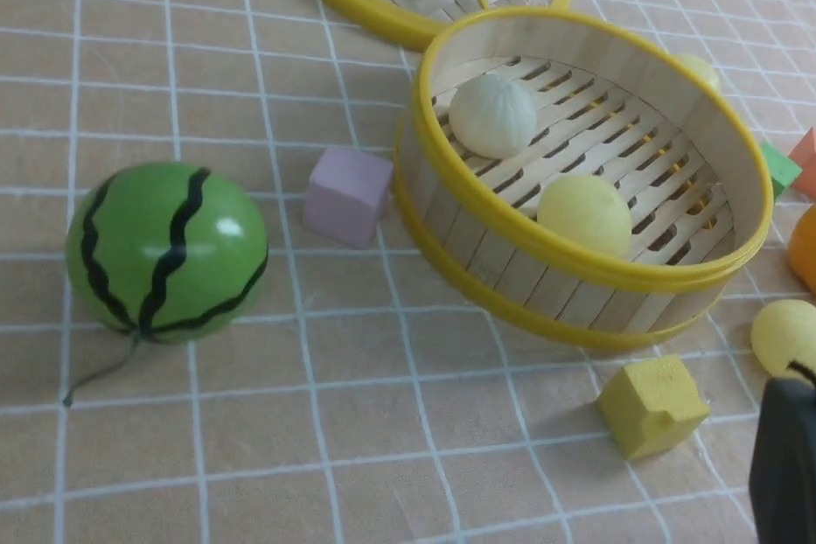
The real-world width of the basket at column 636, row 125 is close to 19.7 cm.
